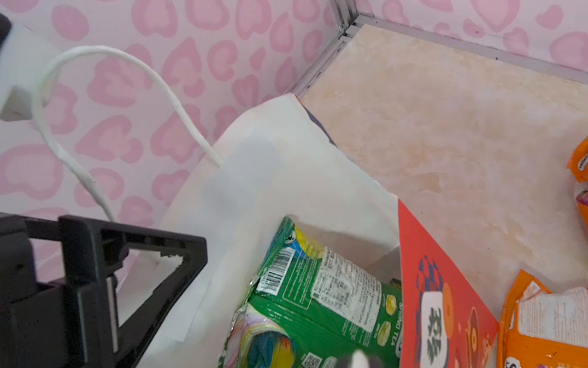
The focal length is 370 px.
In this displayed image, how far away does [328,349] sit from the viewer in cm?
27.3

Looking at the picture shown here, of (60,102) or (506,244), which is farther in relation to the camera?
(60,102)

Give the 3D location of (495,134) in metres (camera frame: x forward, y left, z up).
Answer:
(0.449, -0.268, 0.062)

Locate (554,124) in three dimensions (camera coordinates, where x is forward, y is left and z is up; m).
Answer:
(0.422, -0.336, 0.071)

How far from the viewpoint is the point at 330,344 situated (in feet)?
0.899

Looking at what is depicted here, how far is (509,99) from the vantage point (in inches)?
18.32

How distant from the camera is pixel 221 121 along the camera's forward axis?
0.647 m

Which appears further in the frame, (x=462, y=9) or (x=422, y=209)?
(x=462, y=9)

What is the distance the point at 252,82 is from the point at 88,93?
0.806 ft

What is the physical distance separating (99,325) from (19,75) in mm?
95

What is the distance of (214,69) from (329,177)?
0.382 meters

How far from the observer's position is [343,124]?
1.838 ft

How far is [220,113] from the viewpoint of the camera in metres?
0.638

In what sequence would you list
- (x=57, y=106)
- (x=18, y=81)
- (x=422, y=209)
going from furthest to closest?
(x=57, y=106)
(x=422, y=209)
(x=18, y=81)

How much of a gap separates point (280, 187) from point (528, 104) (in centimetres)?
38.4

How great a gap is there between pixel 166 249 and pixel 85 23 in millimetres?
387

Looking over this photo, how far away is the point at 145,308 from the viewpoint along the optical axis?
18.4 cm

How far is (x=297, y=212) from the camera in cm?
29.3

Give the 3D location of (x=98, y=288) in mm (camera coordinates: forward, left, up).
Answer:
(152, 71, -36)

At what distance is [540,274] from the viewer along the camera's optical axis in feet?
1.160

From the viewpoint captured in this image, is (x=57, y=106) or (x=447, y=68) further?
(x=447, y=68)

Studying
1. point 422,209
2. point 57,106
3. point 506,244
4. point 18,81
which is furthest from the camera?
point 57,106

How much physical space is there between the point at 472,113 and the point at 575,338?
0.289m
